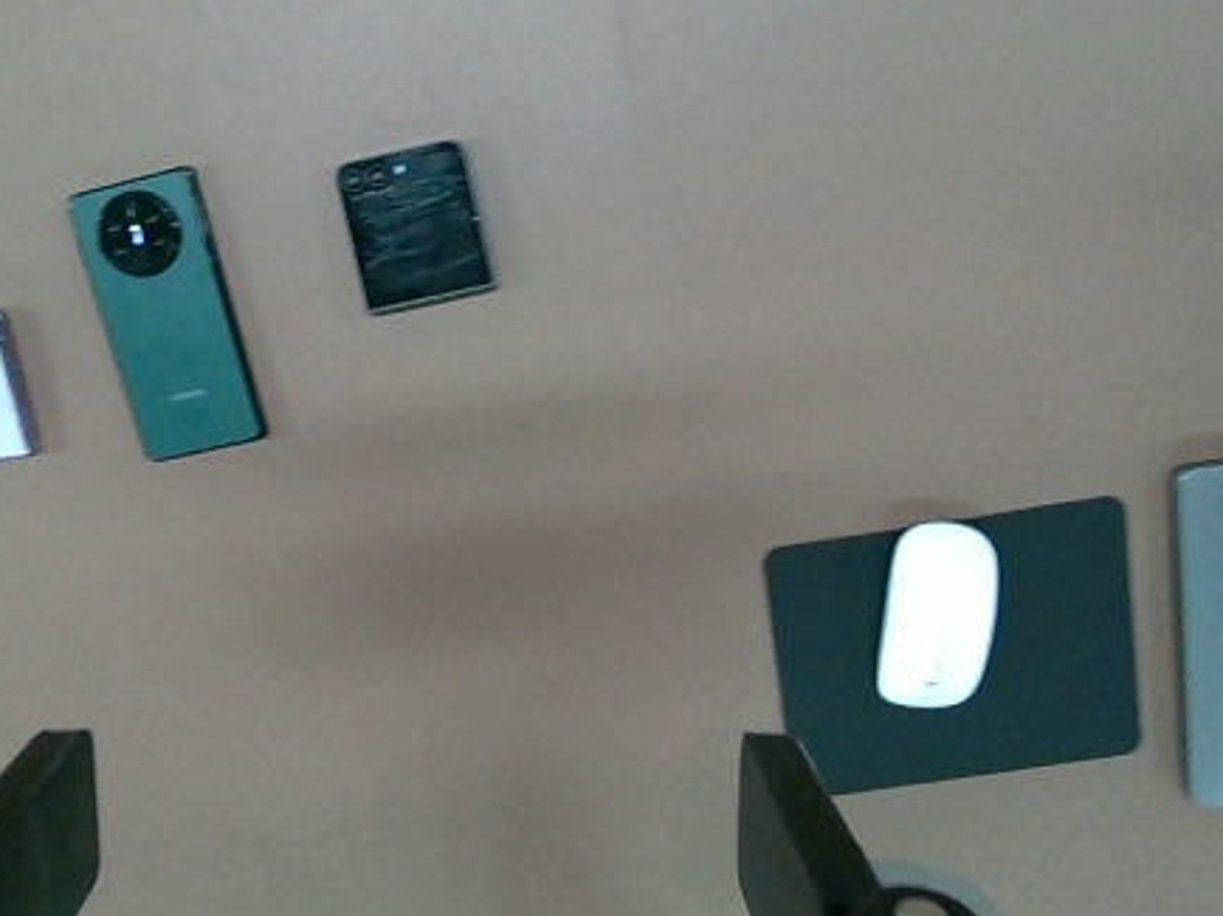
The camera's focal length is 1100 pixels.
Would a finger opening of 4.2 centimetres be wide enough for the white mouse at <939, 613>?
No

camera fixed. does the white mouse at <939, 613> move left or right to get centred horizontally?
left

